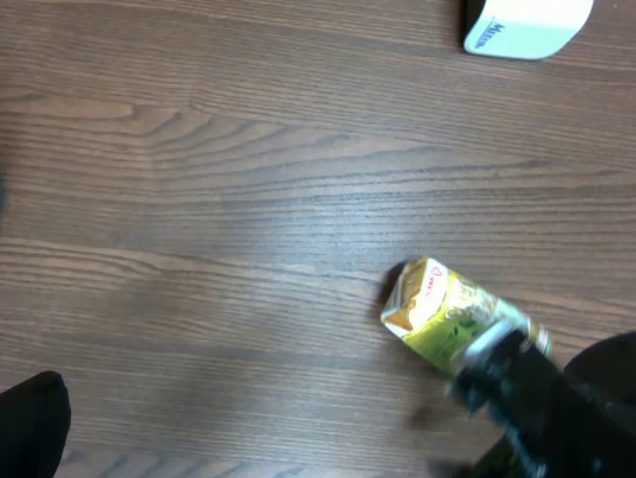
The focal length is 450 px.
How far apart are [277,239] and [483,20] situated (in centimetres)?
24.9

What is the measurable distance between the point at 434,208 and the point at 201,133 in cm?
21.4

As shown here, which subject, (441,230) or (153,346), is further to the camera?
(441,230)

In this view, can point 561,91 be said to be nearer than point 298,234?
No

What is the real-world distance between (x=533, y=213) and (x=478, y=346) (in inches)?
7.40

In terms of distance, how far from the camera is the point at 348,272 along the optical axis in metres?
0.389

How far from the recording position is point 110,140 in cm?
37.1

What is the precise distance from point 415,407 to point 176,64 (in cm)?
35.8

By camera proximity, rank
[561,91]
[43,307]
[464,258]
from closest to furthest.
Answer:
[43,307] → [464,258] → [561,91]

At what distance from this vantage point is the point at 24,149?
1.182ft

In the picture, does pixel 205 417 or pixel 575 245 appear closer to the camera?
pixel 205 417

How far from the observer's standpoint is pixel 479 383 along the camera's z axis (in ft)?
0.877

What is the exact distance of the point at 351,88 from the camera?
1.324 ft

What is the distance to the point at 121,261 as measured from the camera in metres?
0.364

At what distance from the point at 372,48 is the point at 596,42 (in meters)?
0.221

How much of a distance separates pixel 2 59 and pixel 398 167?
0.349m

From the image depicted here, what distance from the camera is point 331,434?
376 millimetres

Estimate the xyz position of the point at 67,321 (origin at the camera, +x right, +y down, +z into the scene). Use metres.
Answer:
(-0.202, 0.066, 0.354)

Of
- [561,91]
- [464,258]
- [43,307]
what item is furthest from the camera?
[561,91]

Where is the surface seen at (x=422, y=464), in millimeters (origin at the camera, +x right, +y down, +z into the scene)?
(88, 191, 384)

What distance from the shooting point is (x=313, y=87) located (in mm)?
399

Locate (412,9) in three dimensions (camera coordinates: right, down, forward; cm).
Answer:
(8.7, -21.2, 41.8)

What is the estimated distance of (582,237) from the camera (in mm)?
422
